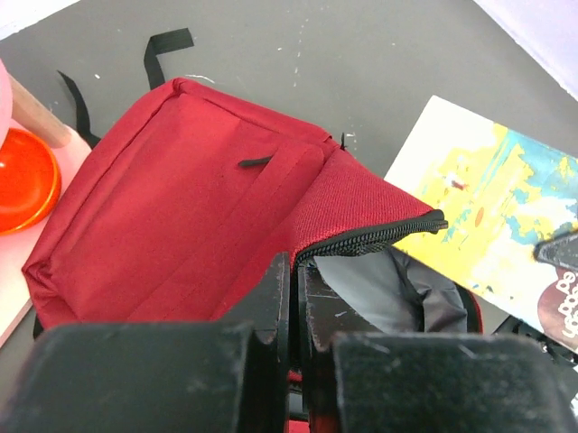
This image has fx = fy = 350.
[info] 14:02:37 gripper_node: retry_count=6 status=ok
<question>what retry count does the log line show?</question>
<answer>6 retries</answer>
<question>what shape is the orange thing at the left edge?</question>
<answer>round, like a bowl</answer>
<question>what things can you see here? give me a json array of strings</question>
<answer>["red backpack", "orange bowl", "colorful illustrated book or folder", "black gripper", "grey surface"]</answer>
<question>What distance is the spot at pixel (547, 279) from the camera at?</question>
<answer>0.270 m</answer>
<question>Now find how far the spot at pixel (184, 152) is from the student bag seen at (172, 207).</question>
<answer>0.061 m</answer>
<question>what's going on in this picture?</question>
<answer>a red bag with its black zipper partly open lies on a grey surface, with a colorful illustrated book or folder to the right, an orange bowl at the left and a dark gripper in front.</answer>
<question>Depth to the student bag seen at (172, 207), please.</question>
<answer>0.373 m</answer>
